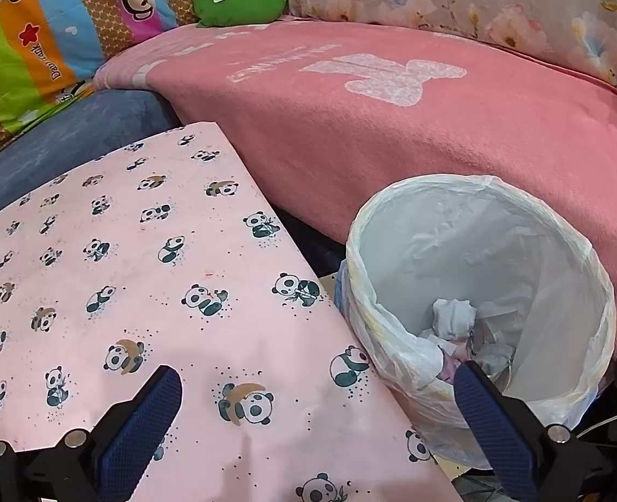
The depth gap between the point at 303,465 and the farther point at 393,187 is 0.139 meters.
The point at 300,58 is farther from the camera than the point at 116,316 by 0.311 meters.
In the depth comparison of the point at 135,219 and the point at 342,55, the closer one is the point at 135,219.
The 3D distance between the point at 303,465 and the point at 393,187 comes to 0.240 meters.
